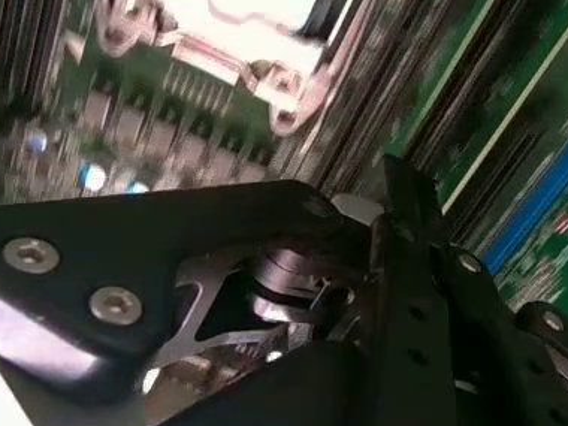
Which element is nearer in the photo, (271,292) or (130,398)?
(130,398)

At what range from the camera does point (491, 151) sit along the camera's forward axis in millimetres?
185

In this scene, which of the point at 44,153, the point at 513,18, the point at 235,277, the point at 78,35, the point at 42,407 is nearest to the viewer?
the point at 42,407

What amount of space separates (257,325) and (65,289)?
0.139 ft

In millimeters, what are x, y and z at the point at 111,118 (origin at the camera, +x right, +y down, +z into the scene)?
(-55, -30, 198)

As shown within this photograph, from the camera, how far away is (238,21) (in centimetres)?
17.1

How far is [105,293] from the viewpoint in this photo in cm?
7.9

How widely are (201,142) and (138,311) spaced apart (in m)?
0.124

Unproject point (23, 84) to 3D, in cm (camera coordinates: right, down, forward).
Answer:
(-8.1, -4.0, 19.5)

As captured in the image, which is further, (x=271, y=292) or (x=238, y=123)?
(x=238, y=123)

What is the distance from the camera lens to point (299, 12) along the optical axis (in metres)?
0.167

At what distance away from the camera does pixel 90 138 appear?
20.3 centimetres

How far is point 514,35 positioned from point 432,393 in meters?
0.124

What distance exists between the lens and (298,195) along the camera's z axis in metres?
0.124

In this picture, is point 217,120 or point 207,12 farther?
point 217,120

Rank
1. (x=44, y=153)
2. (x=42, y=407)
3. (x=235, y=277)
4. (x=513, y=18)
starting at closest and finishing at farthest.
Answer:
(x=42, y=407) → (x=235, y=277) → (x=513, y=18) → (x=44, y=153)

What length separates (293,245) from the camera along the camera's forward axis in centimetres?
11.5

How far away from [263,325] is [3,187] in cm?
14.5

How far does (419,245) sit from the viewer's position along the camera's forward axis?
0.125 meters

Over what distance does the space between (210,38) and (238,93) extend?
0.020 metres

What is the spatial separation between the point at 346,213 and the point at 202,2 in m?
0.077

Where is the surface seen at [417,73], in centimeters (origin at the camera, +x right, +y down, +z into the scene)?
(4.0, -4.2, 17.4)

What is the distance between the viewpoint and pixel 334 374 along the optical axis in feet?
0.274
